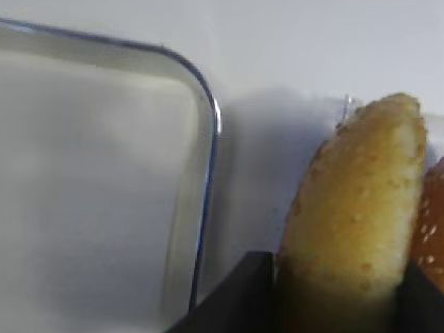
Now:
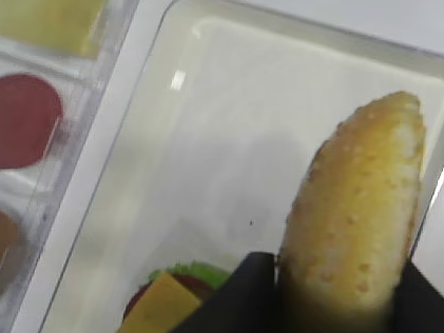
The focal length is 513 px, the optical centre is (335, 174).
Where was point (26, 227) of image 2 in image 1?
out of view
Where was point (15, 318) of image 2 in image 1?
out of view
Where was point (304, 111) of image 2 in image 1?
out of view
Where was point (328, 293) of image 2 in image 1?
moved
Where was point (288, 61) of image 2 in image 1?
out of view
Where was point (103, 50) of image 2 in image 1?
out of view
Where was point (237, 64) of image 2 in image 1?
out of view
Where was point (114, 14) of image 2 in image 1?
out of view
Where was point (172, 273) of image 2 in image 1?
out of view
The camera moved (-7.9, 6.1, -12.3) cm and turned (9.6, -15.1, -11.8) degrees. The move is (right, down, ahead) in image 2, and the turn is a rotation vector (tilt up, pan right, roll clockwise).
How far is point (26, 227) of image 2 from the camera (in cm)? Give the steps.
In image 1: out of view, so can't triangulate
Depth ≈ 45.7 cm
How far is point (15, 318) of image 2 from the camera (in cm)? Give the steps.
In image 1: out of view, so can't triangulate
Depth ≈ 45.5 cm
